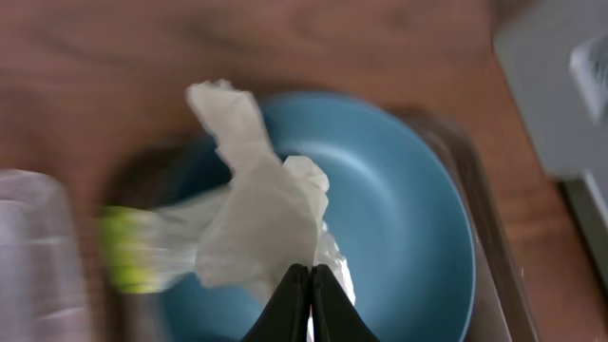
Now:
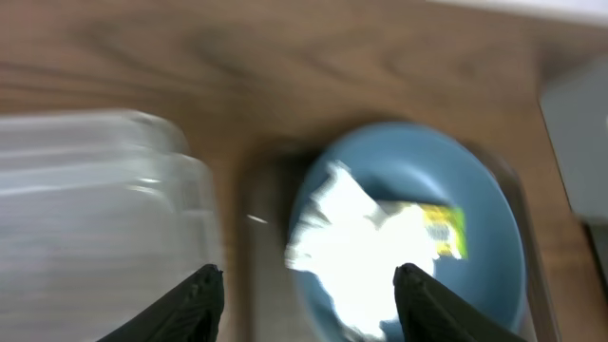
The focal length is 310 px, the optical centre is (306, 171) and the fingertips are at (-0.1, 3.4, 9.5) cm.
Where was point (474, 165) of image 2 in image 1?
[400, 132]
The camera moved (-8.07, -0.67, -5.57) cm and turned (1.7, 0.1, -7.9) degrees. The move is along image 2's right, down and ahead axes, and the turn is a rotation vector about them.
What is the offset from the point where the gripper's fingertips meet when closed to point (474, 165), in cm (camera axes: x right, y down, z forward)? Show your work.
Same point in image 1: (400, 132)
Lens distortion: small
With the camera's turn undone = (400, 132) rotated by (-1.7, -0.1, 7.9) degrees = (403, 154)
Shift in x = 403 - 474 = -71 px
Pixels from centre = 403 - 306 = 97 px
Depth = (focal length * move right - pixels from centre * move ahead) / shift = (310 * (-8.07) - 97 * (-5.57)) / (-71) = (-2501.7 - (-540.29)) / (-71) = -1961.41 / (-71) = 27.6 cm
Right of the camera = (x - centre x) * depth / focal length = (474 - 306) * 27.6 / 310 = 15.0 cm
Down from the camera = (y - centre y) * depth / focal length = (165 - 171) * 27.6 / 310 = -0.5 cm
Offset = (right, down, depth) - fingertips = (15.0, -0.5, 27.6) - (-0.1, 3.4, 9.5) = (15.1, -3.9, 18.1) cm
Between the fingers? no
